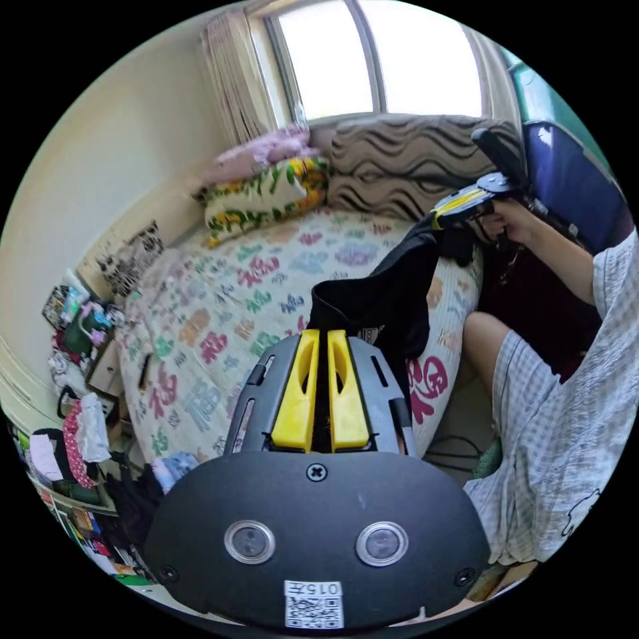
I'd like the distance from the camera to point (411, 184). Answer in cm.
About 78.8 cm.
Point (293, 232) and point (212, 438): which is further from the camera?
Point (293, 232).
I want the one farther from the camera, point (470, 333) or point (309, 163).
Point (309, 163).
